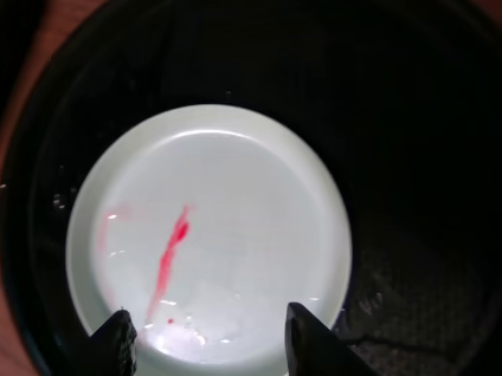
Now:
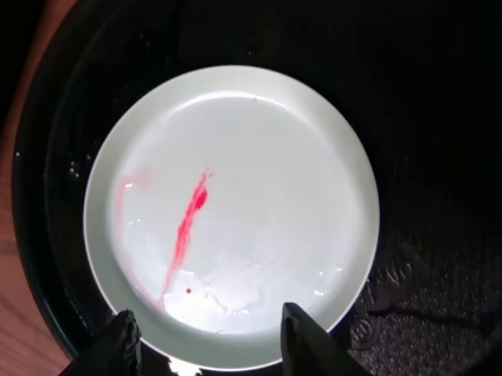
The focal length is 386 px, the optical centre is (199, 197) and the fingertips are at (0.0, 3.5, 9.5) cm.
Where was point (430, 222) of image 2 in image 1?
[398, 254]
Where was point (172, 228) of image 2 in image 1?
[154, 260]
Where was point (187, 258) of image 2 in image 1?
[169, 289]
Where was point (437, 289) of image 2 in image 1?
[407, 318]
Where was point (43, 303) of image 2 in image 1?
[24, 331]
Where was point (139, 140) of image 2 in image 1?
[122, 173]
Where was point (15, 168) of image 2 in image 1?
out of view
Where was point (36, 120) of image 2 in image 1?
[21, 151]
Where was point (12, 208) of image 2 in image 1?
out of view
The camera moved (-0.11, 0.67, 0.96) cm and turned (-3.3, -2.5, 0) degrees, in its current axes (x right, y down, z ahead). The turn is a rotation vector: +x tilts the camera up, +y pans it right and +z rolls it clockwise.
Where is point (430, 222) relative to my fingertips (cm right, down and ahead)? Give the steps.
Same point in image 1: (398, 254)
Lens distortion: small
With the camera's turn undone = (398, 254) rotated by (3.3, 2.5, 0) degrees = (418, 233)
Shift in x = 418 - 430 = -12 px
Pixels from centre = 418 - 199 = 219 px
Depth = (focal length × move right - pixels from centre × move ahead) / shift = (386 × (-0.11) - 219 × 0.96) / (-12) = (-42.46 - 210.24) / (-12) = -252.7 / (-12) = 21.1 cm
Right of the camera = (x - centre x) × depth / focal length = (430 - 199) × 21.1 / 386 = 12.6 cm
Down from the camera = (y - centre y) × depth / focal length = (222 - 197) × 21.1 / 386 = 1.4 cm
From the fingertips = (right, down, depth) - fingertips = (12.6, 1.4, 21.1) - (0.0, 3.5, 9.5) = (12.6, -2.1, 11.6) cm
Between the fingers? no
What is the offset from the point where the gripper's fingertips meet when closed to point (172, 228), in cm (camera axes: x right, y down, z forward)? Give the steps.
Same point in image 1: (154, 260)
Lens distortion: small
With the camera's turn undone = (154, 260) rotated by (3.3, 2.5, 0) degrees = (171, 237)
Shift in y = 237 - 228 = 9 px, too small to triangulate
Depth ≈ 26.0 cm
Right of the camera = (x - centre x) × depth / focal length = (172 - 199) × 26.0 / 386 = -1.8 cm
Down from the camera = (y - centre y) × depth / focal length = (228 - 197) × 26.0 / 386 = 2.1 cm
From the fingertips = (right, down, depth) - fingertips = (-1.8, 2.1, 26.0) - (0.0, 3.5, 9.5) = (-1.8, -1.4, 16.5) cm
Between the fingers? no
